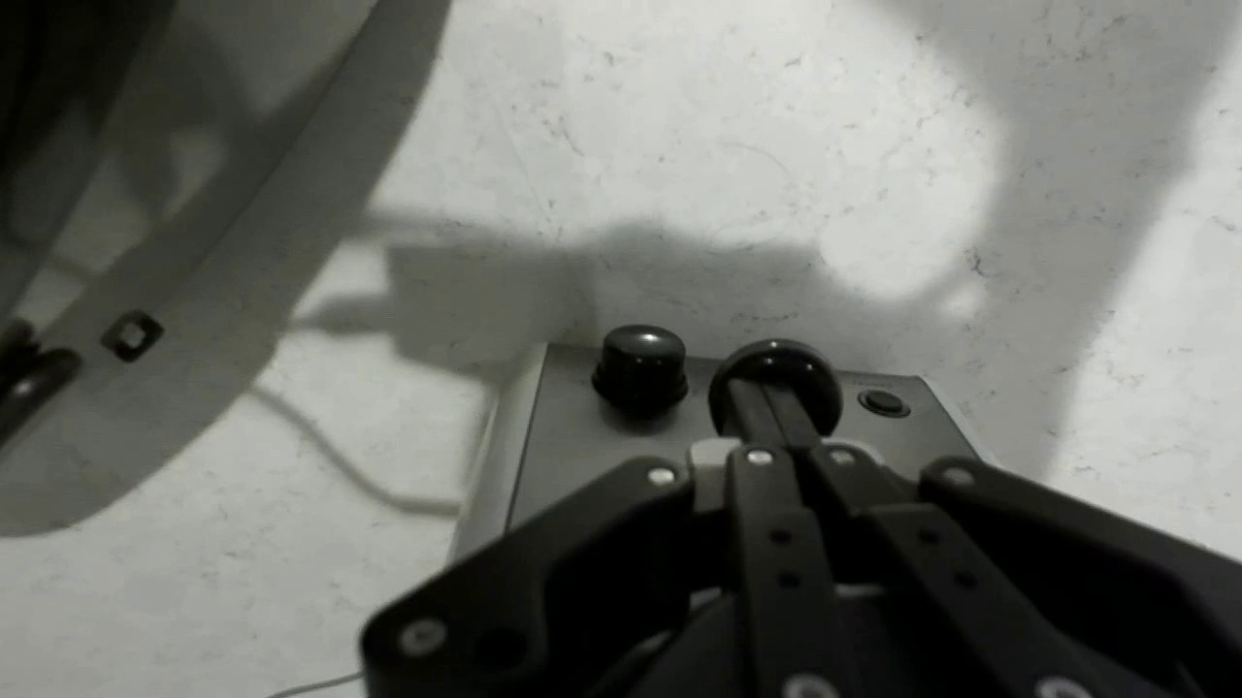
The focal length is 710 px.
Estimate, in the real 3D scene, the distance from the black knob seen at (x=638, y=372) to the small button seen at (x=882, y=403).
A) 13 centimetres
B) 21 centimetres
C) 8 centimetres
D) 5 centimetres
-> C
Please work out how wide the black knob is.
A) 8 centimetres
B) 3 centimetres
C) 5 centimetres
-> B
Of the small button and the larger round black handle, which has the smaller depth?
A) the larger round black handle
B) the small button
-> A
